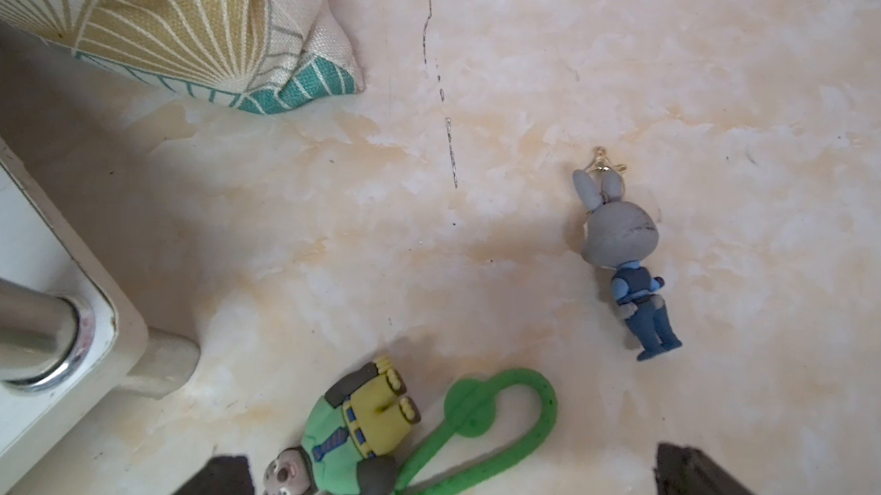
Prompt: From the camera's viewpoint, on which side of the green-looped sloth @ 354,449 is the grey rabbit @ 626,258 not located: right or left?
Response: left

Prompt: In a horizontally flipped copy of this photo, is the green-looped sloth @ 354,449 to the left or right of the grey rabbit @ 626,258?
Response: right

